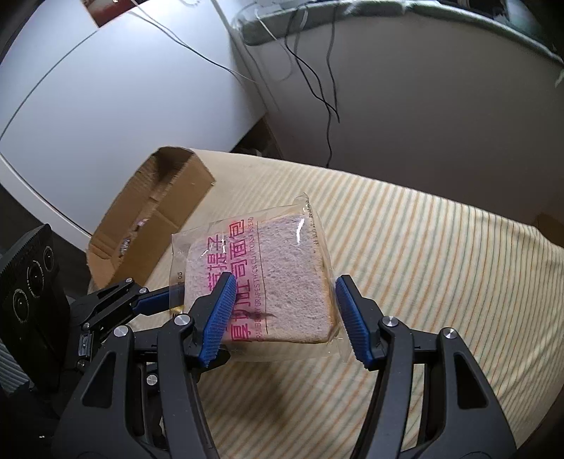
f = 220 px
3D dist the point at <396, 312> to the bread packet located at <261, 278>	0.13 m
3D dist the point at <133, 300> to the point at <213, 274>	0.08 m
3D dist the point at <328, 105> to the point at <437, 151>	0.31 m
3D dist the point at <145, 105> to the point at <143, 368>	0.51 m
